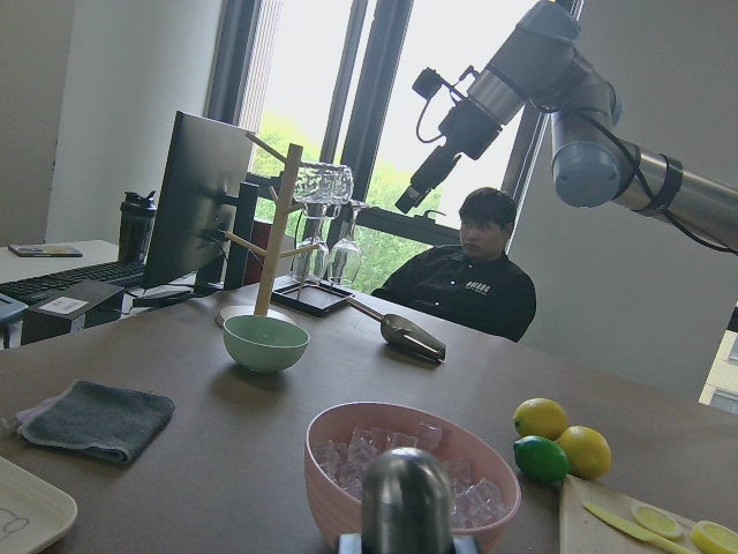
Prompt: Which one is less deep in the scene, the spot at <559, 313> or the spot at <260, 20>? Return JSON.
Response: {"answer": "spot at <559, 313>"}

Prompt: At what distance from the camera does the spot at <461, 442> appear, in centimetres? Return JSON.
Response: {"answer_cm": 56.3}

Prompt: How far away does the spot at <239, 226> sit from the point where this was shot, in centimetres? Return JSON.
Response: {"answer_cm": 119.5}

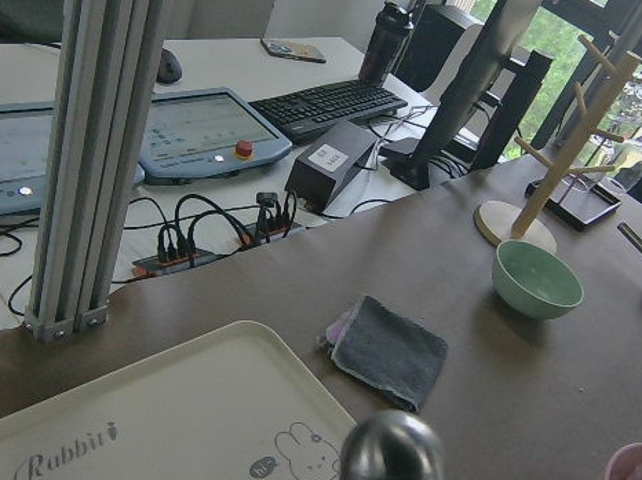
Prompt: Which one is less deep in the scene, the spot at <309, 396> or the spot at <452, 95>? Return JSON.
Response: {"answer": "spot at <309, 396>"}

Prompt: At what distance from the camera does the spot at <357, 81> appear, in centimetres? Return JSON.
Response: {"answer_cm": 132.9}

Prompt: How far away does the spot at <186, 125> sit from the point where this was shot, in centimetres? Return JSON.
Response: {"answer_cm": 99.5}

